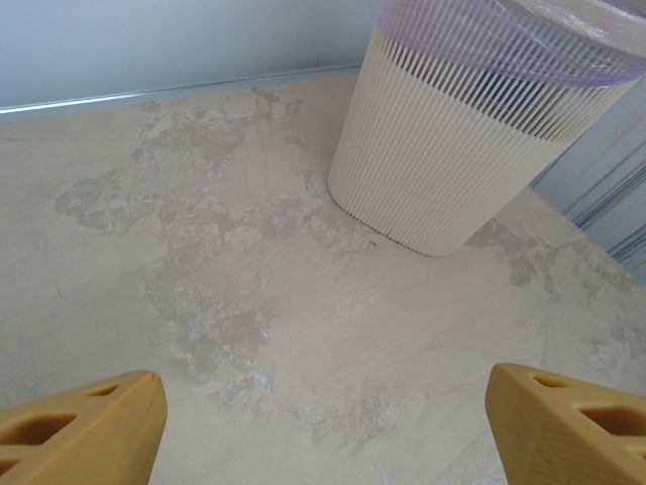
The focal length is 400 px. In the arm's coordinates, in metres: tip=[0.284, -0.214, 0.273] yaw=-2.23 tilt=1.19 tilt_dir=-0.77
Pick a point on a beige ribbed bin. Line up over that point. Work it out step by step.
Beige ribbed bin: at (445, 138)
Going straight down, the gripper lands: below the picture
Offset right in the picture ≈ 0.144 m
Offset up in the picture ≈ 0.279 m
Picture right, in the arm's axes = (cos(yaw), sin(yaw)) = (cos(-2.23), sin(-2.23)) = (-0.612, -0.790)
Picture up, in the arm's axes = (-sin(yaw), cos(yaw)) = (0.790, -0.612)
Move = offset right * picture right + offset up * picture up = 0.144 * (-0.612, -0.790) + 0.279 * (0.790, -0.612) = (0.132, -0.285) m
Target = tip + move = (0.284, -0.214) + (0.132, -0.285) = (0.416, -0.499) m
Distance to move = sqrt(0.132^2 + (-0.285)^2) = 0.314 m
Lined up before moving (within 0.02 m)? 0.314 >= 0.02, so no
